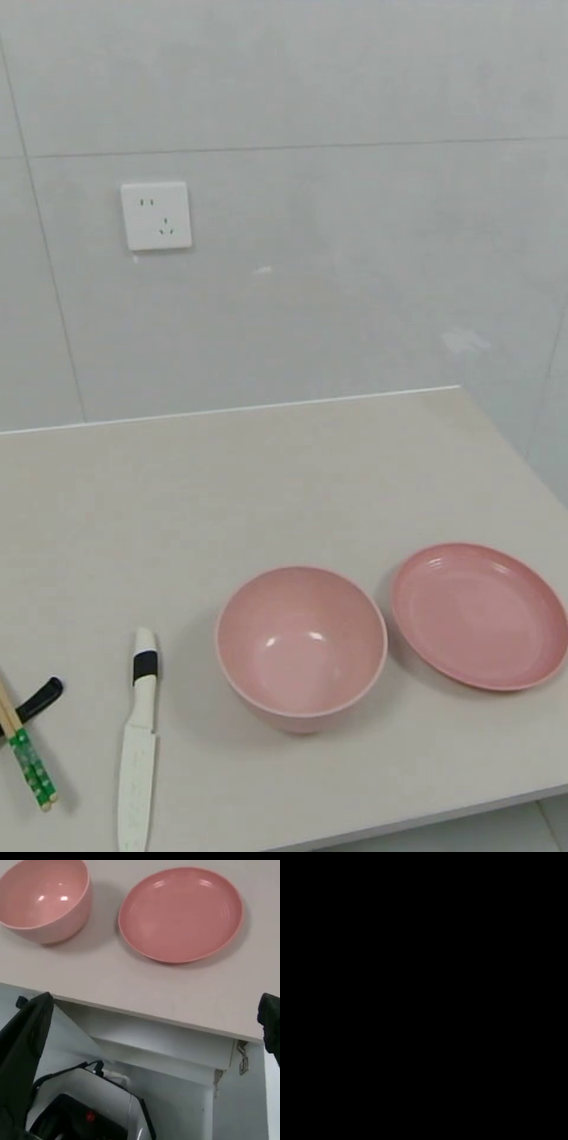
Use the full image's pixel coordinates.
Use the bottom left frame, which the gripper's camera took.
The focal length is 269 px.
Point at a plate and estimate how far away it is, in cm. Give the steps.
Pixel: (180, 913)
Opposite edges: (120, 930), (241, 900)
Size in the image = √((241 − 120)² + (930 − 900)²) = 125 px
Real size ≈ 16.8 cm
Distance from the camera = focal length × real size ÷ size in the image = 269 × 16.8 ÷ 125 = 36.2 cm
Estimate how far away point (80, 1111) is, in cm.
87.7
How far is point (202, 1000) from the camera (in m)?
0.330
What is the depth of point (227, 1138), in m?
0.569
